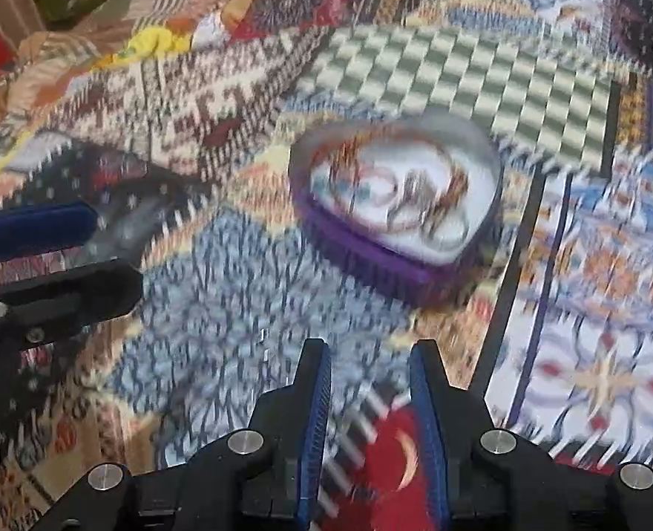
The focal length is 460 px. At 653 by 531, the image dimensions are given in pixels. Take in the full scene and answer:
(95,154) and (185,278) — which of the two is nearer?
(185,278)

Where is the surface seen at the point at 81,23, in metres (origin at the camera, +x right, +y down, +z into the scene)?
(-0.691, -0.648, 1.002)

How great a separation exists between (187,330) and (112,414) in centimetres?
5.0

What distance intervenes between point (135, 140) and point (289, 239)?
168 millimetres

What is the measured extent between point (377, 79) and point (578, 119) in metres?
0.136

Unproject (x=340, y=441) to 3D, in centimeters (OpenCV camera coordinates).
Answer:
(0.4, 6.1, 15.0)

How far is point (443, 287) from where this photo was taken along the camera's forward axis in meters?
0.181

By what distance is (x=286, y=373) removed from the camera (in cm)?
17.1

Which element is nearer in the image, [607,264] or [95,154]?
[607,264]

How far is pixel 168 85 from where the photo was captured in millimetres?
326

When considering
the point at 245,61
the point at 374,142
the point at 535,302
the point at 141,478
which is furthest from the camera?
the point at 245,61

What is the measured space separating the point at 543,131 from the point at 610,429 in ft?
0.594

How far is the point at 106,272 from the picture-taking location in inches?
4.87

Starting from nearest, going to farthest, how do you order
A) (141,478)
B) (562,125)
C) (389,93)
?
1. (141,478)
2. (562,125)
3. (389,93)

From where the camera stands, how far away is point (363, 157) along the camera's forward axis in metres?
0.212

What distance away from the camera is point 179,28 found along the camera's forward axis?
0.842m

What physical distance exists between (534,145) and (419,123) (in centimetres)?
7.9

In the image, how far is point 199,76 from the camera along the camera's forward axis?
31.9 centimetres

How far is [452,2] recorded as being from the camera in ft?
1.487

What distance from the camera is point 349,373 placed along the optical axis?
0.168 meters

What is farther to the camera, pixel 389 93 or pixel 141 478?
pixel 389 93

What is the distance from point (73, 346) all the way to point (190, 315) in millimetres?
67

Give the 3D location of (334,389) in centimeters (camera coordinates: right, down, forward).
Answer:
(0.2, 4.5, 16.4)
